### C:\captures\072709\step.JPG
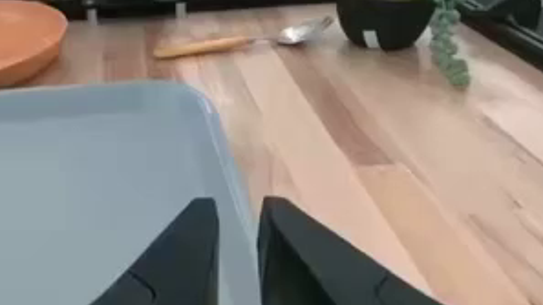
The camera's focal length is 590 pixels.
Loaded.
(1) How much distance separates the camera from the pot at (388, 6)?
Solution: ~58.9 cm.
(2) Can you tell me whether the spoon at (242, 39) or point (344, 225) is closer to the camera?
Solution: Point (344, 225).
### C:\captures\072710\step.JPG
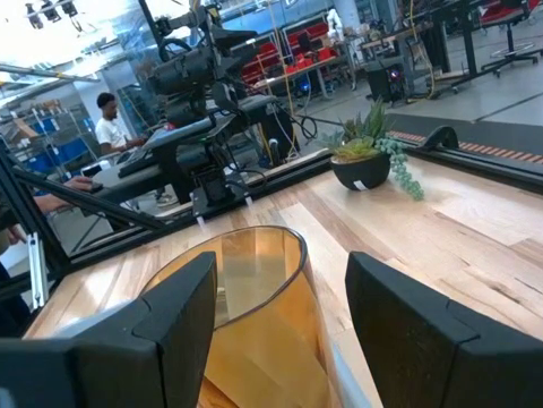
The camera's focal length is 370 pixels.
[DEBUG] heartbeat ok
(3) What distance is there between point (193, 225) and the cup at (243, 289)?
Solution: ~56.9 cm.
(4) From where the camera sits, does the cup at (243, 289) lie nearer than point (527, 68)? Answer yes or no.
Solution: Yes.
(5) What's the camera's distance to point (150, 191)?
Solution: ~121.8 cm.
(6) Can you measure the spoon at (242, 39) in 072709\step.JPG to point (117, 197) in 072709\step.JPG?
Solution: ~30.2 cm.
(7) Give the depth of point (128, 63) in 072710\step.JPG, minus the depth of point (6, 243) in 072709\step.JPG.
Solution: 391.5 cm.
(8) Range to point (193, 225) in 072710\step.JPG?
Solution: ~74.8 cm.
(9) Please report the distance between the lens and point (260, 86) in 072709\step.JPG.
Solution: ~53.6 cm.
